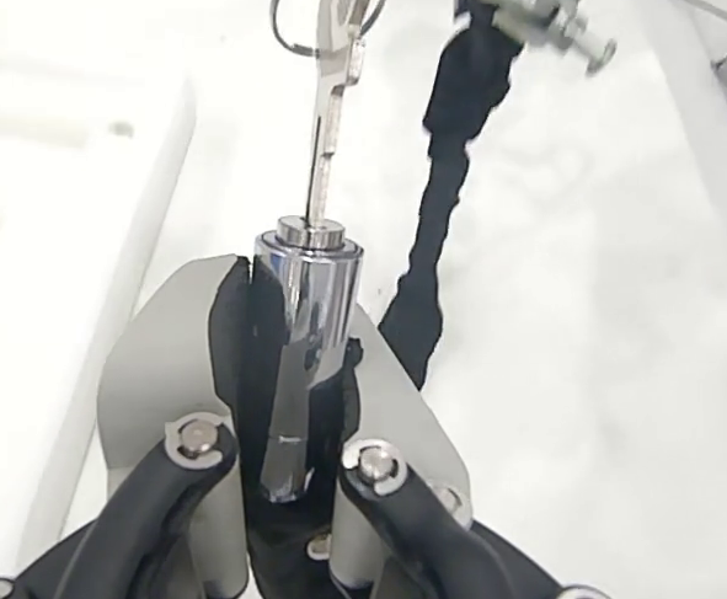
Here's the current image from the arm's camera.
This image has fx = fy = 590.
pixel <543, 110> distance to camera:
445 millimeters
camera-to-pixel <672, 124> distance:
455 millimeters
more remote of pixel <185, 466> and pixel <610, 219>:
Pixel <610, 219>
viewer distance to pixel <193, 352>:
91 millimeters
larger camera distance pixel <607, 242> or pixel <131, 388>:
Pixel <607, 242>
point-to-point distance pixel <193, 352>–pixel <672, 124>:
462 millimeters
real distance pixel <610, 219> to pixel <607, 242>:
20 millimeters
